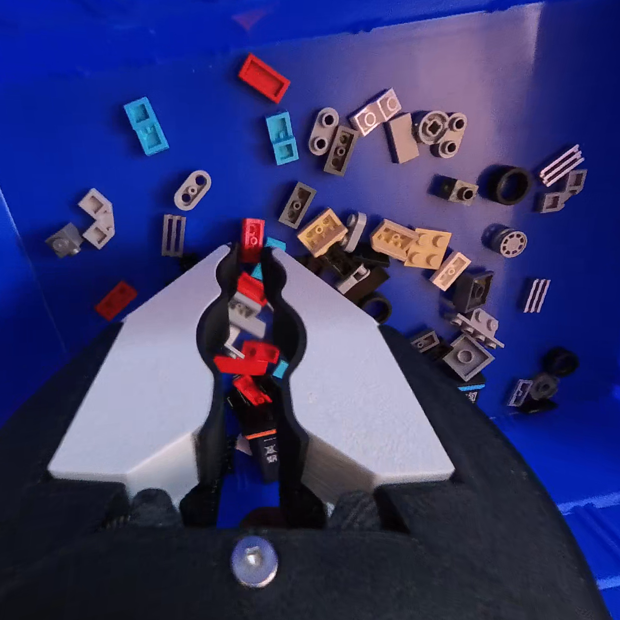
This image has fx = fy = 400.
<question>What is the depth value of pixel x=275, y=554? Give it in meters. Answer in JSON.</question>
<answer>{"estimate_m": 0.054}</answer>
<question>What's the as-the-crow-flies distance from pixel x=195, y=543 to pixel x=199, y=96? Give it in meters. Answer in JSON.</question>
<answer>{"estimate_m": 0.128}</answer>
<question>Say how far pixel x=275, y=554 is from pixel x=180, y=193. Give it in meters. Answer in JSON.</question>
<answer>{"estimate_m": 0.116}</answer>
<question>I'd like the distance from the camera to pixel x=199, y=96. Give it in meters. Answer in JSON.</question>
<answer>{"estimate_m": 0.126}</answer>
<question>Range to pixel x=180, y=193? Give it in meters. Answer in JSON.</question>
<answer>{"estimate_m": 0.133}</answer>
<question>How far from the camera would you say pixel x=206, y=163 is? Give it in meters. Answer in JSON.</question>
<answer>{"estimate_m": 0.136}</answer>
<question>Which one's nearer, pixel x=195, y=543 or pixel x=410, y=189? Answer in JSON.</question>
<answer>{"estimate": "pixel x=195, y=543"}</answer>
